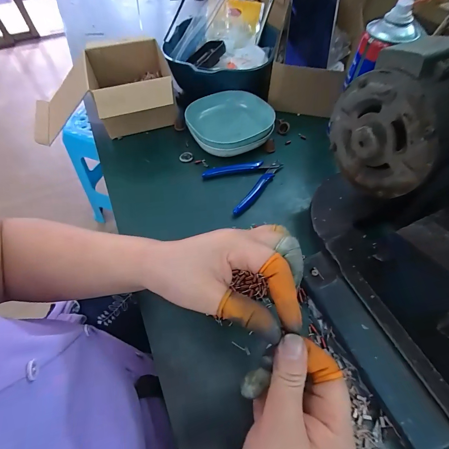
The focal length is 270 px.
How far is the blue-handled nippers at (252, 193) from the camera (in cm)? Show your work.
Edge pixels: (201, 176), (282, 165)
True size ≈ 12.1 cm
Apparent size = √((282 - 201)² + (176 - 165)²) = 82 px
Distance from the camera = focal length · true size / apparent size = 270 · 12.1 / 82 = 39.8 cm
